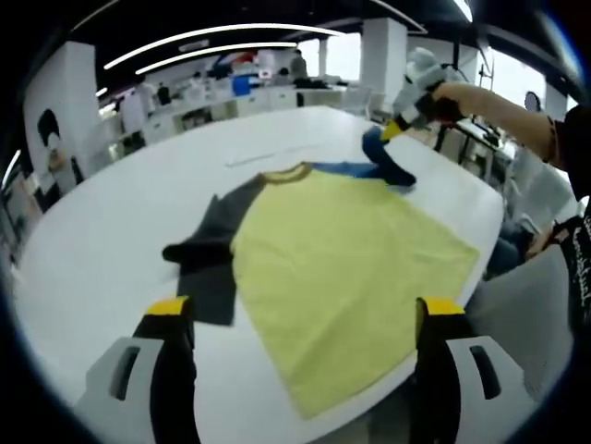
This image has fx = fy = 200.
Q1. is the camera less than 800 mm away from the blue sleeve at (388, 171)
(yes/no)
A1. Yes

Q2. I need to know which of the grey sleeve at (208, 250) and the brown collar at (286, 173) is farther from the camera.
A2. brown collar

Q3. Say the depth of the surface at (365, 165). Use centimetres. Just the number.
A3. 47.9

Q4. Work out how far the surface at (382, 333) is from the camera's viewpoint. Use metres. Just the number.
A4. 0.185

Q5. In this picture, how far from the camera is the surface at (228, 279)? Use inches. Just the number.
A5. 9.5

